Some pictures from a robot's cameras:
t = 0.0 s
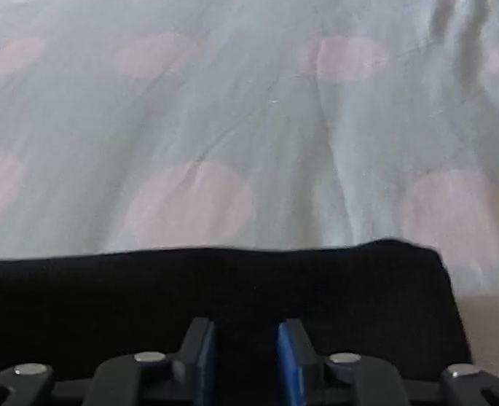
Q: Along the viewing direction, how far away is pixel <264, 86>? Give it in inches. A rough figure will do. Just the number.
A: 15
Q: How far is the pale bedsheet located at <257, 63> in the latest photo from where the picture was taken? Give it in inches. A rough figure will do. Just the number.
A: 16
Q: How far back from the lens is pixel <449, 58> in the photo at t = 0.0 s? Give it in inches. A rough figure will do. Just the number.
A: 15
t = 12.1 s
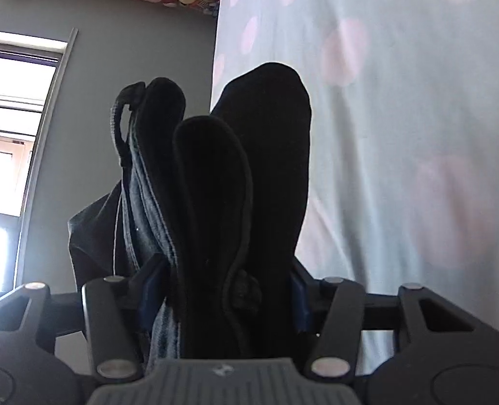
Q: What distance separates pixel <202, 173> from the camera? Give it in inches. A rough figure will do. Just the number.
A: 5
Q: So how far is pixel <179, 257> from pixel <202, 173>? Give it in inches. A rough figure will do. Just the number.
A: 1
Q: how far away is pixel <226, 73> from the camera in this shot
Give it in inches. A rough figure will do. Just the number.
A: 27
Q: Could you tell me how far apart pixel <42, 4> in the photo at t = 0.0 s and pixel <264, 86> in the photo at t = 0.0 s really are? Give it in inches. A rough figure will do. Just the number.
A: 14
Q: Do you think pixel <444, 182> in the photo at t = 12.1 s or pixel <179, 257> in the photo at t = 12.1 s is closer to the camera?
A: pixel <179, 257> in the photo at t = 12.1 s
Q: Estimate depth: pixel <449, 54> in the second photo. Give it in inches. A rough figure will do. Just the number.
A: 9
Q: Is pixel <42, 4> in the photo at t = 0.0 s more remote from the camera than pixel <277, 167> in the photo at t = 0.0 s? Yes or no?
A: yes
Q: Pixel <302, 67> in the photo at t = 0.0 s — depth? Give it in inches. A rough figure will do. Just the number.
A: 16
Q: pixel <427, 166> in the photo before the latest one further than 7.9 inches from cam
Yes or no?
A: yes
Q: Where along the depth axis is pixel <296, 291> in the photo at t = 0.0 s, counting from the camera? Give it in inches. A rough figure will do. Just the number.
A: 8
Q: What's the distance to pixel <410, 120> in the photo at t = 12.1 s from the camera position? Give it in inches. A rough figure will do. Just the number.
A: 10
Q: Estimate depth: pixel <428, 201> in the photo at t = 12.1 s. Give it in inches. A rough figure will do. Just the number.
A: 9
